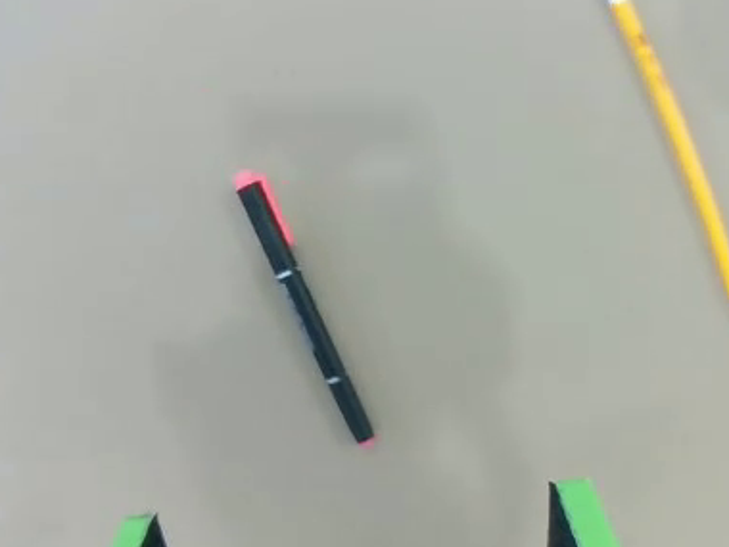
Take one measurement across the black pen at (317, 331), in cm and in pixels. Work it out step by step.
Real size ≈ 13.7 cm
Opposite edges: (245, 172), (369, 445)
Size in the image = √((369 − 245)² + (445 − 172)²) = 300 px
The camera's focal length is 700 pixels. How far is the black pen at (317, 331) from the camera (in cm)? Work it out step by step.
Distance = focal length × real size / size in the image = 700 × 13.7 / 300 = 32.0 cm
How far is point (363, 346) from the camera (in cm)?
32.4
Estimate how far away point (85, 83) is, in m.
0.309
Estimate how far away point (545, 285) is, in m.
0.317
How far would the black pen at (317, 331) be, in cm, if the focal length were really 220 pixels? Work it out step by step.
Distance = focal length × real size / size in the image = 220 × 13.7 / 300 = 10.0 cm
